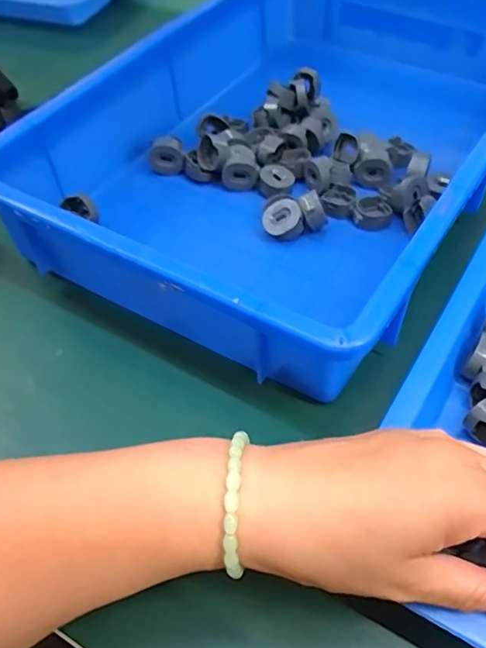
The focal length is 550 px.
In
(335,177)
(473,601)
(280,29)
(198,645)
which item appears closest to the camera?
(473,601)

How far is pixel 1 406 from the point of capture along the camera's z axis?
0.33m

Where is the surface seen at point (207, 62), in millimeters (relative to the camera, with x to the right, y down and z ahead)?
(-32, -234, 525)

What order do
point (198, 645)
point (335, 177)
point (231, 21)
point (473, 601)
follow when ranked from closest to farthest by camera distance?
point (473, 601), point (198, 645), point (335, 177), point (231, 21)

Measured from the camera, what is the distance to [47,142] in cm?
39.8

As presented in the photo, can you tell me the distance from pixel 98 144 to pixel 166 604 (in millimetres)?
339

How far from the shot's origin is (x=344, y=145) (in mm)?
462

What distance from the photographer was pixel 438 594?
204 millimetres

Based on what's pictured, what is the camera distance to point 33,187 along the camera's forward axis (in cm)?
39.7

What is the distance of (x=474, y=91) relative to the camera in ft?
1.82

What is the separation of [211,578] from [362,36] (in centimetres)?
55.0

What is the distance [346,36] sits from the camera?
0.60 metres

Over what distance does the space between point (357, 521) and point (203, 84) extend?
0.46 metres

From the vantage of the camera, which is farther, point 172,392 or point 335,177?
point 335,177

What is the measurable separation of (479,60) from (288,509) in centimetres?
50.3

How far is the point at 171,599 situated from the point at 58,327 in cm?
20.2

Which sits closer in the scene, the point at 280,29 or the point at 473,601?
the point at 473,601

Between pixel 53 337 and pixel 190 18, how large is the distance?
0.30 metres

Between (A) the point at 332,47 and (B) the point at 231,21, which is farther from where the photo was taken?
(A) the point at 332,47

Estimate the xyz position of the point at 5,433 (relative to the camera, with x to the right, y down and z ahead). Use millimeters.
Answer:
(-140, 65, 320)

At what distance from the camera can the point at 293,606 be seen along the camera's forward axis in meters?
0.24

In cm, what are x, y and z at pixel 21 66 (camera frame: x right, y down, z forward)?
(-22.3, -25.6, 58.7)

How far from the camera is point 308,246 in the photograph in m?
0.41
